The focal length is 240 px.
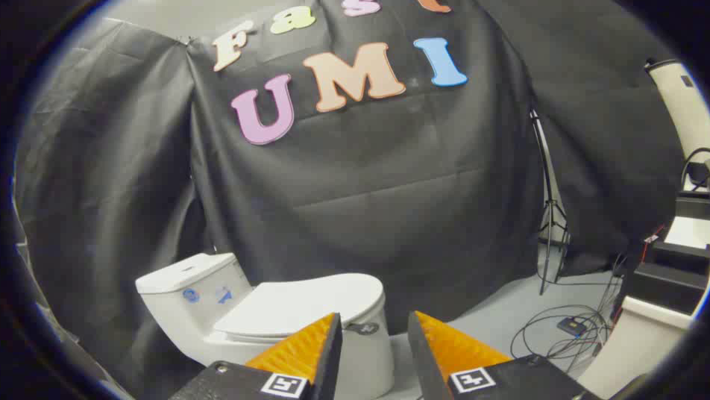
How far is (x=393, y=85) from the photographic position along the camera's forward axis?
0.809 meters

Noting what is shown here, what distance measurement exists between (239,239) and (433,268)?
772 mm

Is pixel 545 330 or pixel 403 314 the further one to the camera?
pixel 403 314

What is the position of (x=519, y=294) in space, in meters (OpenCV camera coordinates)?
(0.740, 0.493, 0.822)

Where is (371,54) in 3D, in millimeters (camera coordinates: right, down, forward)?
(48, -688, 816)

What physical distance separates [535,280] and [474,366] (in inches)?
48.21

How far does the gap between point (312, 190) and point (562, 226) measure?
3.904ft

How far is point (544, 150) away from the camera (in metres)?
0.774

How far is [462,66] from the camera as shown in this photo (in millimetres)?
772

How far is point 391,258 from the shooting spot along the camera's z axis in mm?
826

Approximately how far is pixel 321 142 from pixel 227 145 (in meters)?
0.415

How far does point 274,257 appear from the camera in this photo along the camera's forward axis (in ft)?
2.852

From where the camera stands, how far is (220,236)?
85.8cm

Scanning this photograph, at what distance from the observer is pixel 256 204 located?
875 millimetres

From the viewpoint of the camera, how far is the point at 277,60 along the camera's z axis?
2.823 feet

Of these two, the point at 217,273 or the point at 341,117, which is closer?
the point at 217,273

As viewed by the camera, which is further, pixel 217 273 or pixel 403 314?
pixel 403 314
